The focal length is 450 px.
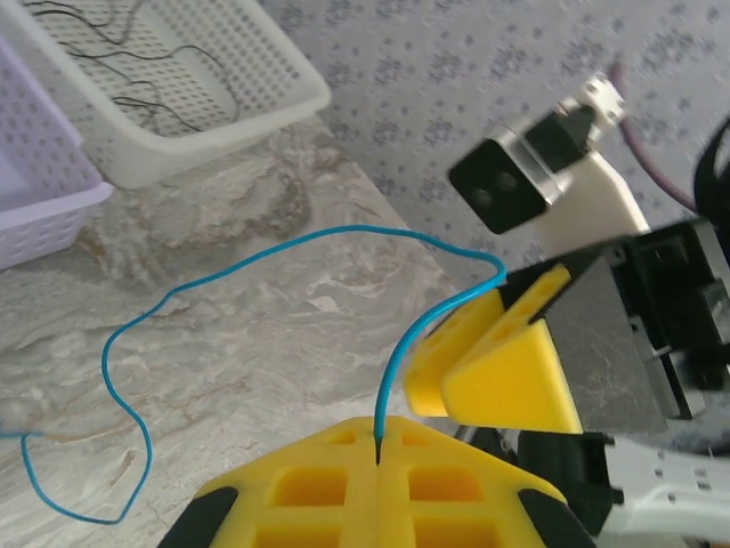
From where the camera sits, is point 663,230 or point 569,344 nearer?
point 569,344

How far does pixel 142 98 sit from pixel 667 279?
484 mm

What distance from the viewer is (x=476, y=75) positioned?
59.5 cm

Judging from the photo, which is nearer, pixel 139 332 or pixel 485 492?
pixel 485 492

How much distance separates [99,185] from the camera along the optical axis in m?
0.290

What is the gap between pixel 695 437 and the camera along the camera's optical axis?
0.598 m

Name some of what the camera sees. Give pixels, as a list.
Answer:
- blue cable [342, 230]

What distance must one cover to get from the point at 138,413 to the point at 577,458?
13.36 inches

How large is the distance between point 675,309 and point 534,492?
0.121m

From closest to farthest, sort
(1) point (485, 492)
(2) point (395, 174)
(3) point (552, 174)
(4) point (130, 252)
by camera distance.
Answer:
(1) point (485, 492) → (3) point (552, 174) → (4) point (130, 252) → (2) point (395, 174)

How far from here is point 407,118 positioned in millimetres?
665

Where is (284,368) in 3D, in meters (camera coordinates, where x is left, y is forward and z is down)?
(0.078, 0.404, 0.084)

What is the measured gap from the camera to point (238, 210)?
466 mm

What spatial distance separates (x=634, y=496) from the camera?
336 millimetres

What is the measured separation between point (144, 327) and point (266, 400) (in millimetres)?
114

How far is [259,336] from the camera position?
0.405 metres

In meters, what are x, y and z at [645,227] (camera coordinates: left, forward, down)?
(-0.108, 0.175, -0.019)

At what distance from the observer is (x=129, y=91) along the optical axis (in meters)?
0.446
